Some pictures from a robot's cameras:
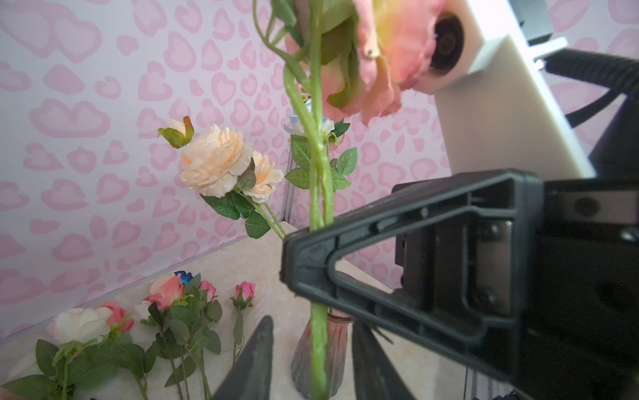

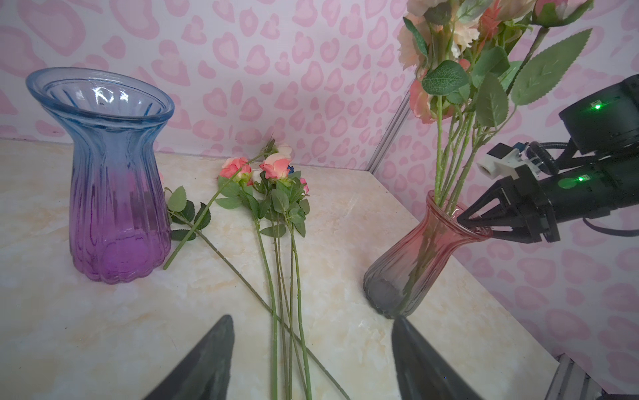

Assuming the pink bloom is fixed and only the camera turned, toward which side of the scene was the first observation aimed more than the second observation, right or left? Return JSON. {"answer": "right"}
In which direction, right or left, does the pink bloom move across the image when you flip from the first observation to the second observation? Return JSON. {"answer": "right"}
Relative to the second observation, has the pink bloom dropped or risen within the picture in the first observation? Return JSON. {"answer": "dropped"}
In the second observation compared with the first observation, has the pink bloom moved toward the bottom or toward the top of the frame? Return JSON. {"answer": "toward the top"}
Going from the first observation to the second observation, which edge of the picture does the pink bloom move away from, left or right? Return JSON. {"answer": "left"}
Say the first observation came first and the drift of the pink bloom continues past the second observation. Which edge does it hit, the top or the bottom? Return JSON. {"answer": "the top"}
